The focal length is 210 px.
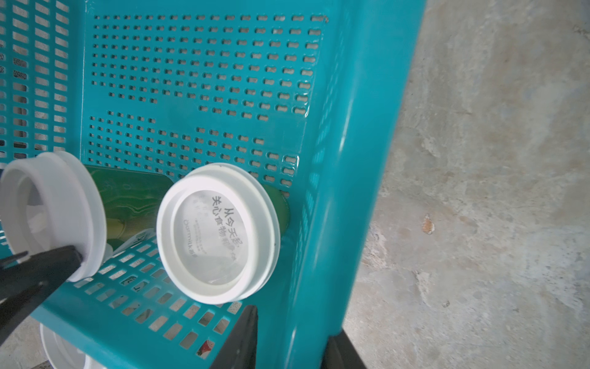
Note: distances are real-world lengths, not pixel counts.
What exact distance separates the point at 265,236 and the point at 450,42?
169 millimetres

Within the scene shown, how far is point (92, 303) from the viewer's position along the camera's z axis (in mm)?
136

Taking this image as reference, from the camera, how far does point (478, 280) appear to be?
0.143 meters

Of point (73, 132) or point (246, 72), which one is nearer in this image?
point (246, 72)

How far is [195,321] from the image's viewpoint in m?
0.133

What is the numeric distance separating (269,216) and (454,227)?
0.132 meters

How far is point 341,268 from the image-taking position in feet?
0.220

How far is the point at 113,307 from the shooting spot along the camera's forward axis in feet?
0.459

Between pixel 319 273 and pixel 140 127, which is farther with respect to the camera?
pixel 140 127

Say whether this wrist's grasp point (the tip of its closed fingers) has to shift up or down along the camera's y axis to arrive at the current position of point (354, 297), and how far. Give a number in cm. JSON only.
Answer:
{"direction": "down", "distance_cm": 2.9}

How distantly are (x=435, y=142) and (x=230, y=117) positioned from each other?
0.570ft

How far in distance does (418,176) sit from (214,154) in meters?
0.182

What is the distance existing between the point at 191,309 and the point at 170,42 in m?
0.243

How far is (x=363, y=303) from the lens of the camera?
0.168 metres

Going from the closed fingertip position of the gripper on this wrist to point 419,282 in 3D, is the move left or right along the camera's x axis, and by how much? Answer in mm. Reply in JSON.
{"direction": "right", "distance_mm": 99}

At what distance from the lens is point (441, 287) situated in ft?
0.493

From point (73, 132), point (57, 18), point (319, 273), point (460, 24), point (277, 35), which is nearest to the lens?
point (319, 273)

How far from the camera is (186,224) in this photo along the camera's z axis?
127 millimetres

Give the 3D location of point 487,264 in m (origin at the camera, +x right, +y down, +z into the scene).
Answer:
(0.137, 0.045, 0.141)

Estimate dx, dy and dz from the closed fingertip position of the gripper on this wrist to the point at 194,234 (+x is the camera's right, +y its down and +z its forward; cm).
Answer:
(-5.7, -2.7, 3.2)

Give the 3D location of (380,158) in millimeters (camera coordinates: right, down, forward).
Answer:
(28, -10, 62)

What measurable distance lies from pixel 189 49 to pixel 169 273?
20.3cm

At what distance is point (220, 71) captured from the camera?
0.201 m

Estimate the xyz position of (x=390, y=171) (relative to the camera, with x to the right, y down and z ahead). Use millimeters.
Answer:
(78, -15, 155)

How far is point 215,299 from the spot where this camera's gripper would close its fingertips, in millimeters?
48

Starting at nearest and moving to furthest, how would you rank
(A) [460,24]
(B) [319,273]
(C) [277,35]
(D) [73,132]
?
1. (B) [319,273]
2. (A) [460,24]
3. (C) [277,35]
4. (D) [73,132]
